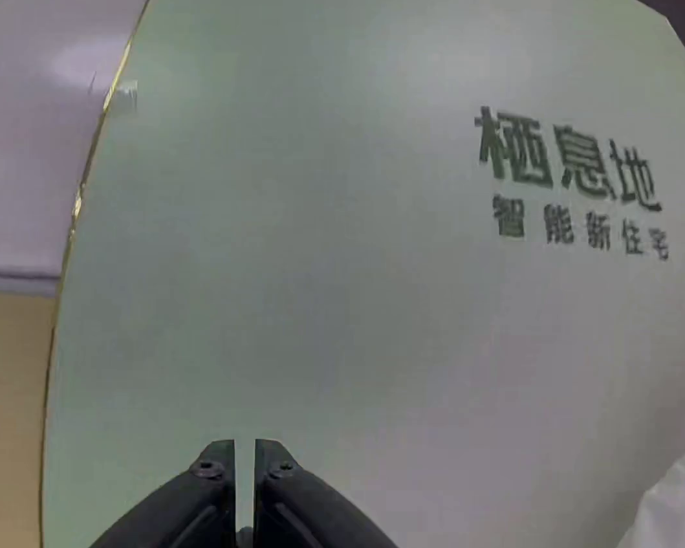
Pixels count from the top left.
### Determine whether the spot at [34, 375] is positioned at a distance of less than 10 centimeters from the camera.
No

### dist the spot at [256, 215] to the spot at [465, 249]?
19.7 centimeters

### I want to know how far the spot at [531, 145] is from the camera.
38.6 centimeters

